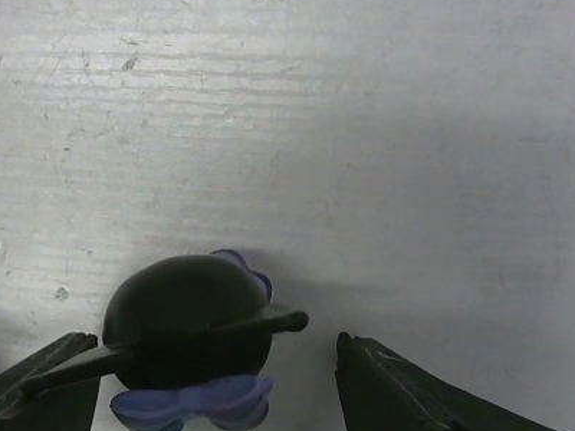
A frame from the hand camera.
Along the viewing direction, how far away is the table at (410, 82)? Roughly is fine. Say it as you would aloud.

six inches

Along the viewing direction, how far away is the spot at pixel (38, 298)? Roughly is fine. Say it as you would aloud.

six inches

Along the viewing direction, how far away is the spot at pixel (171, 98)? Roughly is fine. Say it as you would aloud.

six inches

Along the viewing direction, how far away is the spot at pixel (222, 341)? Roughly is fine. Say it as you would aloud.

four inches

